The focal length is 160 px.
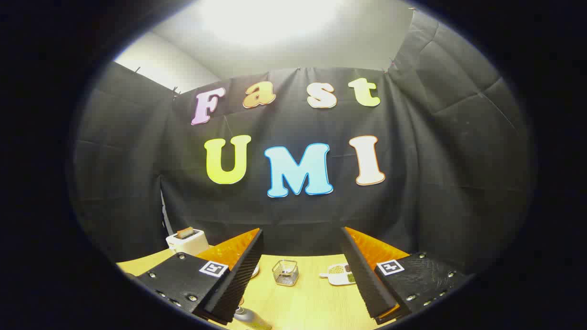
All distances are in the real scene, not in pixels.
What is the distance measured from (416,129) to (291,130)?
721mm

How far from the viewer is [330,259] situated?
1.895ft

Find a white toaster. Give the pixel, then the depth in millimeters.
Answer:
(187, 240), 484 millimeters

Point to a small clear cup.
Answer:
(285,272)

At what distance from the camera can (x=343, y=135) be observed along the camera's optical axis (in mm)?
794

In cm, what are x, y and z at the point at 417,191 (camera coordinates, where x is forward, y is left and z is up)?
(64.2, -66.8, -16.2)

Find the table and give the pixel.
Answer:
(302, 305)

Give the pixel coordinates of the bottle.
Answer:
(250,318)

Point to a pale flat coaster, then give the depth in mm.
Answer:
(339,274), 428 mm

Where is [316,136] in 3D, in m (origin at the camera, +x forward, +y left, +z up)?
(0.809, -0.118, 0.174)

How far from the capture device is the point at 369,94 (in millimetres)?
827

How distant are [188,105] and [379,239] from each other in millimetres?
1708

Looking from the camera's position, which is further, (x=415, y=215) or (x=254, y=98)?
(x=254, y=98)

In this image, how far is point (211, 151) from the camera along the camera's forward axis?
0.858 metres

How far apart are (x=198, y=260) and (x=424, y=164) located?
0.920 m

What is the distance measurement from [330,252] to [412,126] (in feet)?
3.093

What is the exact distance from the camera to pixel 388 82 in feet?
2.656

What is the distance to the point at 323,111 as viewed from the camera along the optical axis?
0.832 metres

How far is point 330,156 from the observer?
30.73 inches

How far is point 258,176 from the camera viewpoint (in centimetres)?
80.5

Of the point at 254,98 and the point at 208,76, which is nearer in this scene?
the point at 254,98

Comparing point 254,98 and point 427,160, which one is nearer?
point 427,160
